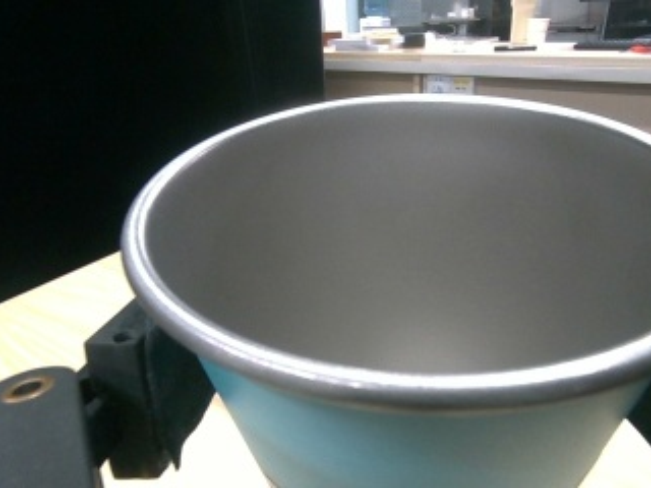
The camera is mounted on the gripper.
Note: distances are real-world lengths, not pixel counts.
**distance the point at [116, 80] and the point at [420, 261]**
123.6 centimeters.

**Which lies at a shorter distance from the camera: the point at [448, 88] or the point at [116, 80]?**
The point at [116, 80].

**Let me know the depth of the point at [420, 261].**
15.0 centimeters.

